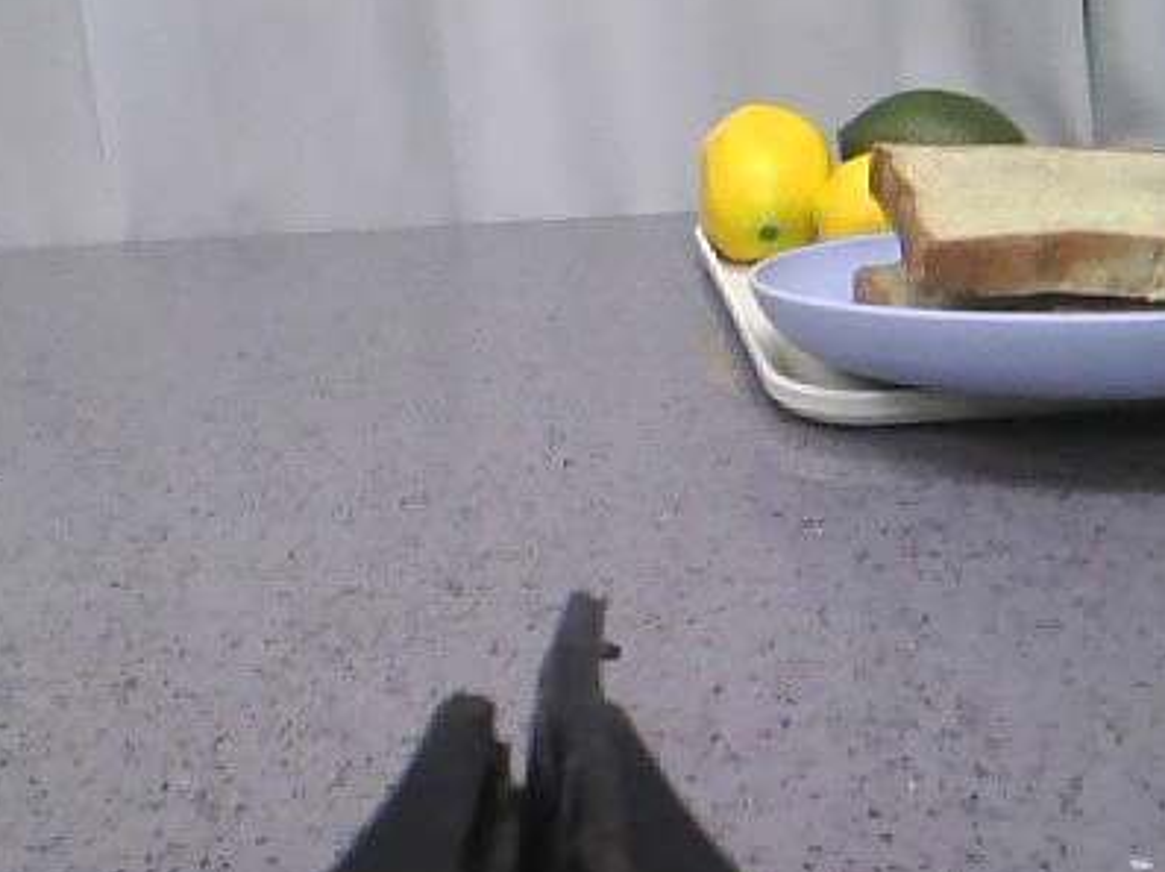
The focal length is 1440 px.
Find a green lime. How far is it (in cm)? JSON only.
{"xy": [917, 115], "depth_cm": 62.1}
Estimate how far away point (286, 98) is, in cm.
74.3
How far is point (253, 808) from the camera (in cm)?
29.6
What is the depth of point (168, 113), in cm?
74.3
